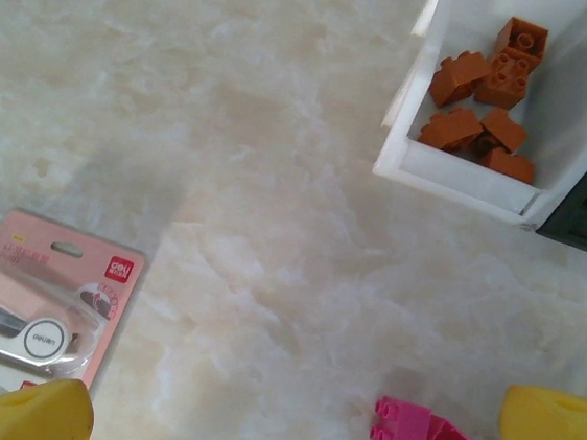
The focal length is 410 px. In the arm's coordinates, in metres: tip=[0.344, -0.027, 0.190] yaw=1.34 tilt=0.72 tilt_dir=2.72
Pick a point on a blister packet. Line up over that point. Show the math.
Blister packet: pixel (38, 303)
Spot straight below the gripper: (249, 374)
Gap right in the picture ≈ -0.123 m
Gap up in the picture ≈ 0.040 m
Picture right, in the arm's axes = (cos(yaw), sin(yaw)) = (cos(1.34), sin(1.34)) = (0.229, 0.973)
Picture up, in the arm's axes = (-sin(yaw), cos(yaw)) = (-0.973, 0.229)
Move = gap right · picture right + gap up · picture up = -0.123 · (0.229, 0.973) + 0.040 · (-0.973, 0.229) = (-0.067, -0.111) m
Target = tip + move = (0.344, -0.027) + (-0.067, -0.111) = (0.277, -0.138) m
Length of the move = √((-0.067)² + (-0.111)²) = 0.130 m
Lined up already (within 0.02 m)? 0.130 ≥ 0.02, so no
